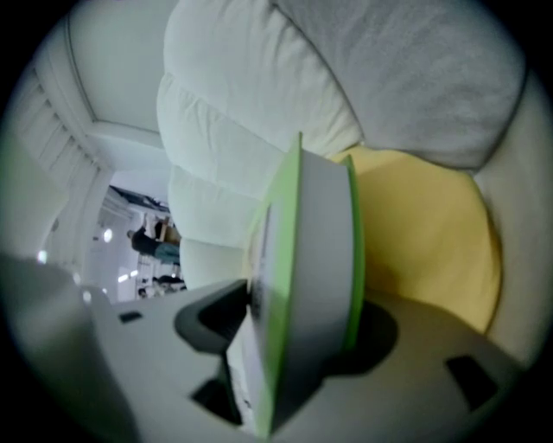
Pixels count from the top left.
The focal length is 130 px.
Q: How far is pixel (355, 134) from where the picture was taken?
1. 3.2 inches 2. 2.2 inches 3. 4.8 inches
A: 3
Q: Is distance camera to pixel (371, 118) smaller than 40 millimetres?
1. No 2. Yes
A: 1
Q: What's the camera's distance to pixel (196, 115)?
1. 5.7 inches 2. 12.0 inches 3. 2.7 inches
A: 1
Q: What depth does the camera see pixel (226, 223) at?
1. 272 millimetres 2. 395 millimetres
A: 1
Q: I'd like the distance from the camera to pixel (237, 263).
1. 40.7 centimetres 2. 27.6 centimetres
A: 2
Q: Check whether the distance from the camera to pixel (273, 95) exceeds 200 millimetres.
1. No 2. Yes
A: 1
